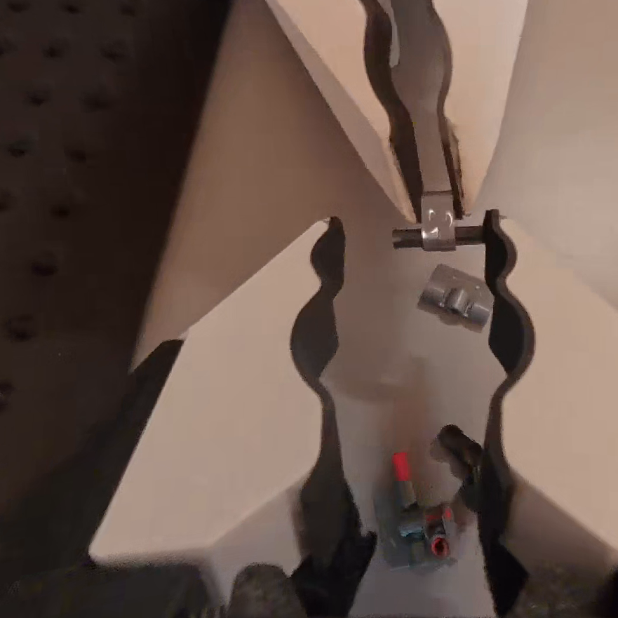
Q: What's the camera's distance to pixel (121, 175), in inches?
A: 8.2
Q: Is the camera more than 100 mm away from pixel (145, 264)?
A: yes
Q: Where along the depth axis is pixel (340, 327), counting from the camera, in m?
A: 0.201
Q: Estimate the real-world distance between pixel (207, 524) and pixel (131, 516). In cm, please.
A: 0.9
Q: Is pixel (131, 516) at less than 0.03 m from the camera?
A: no
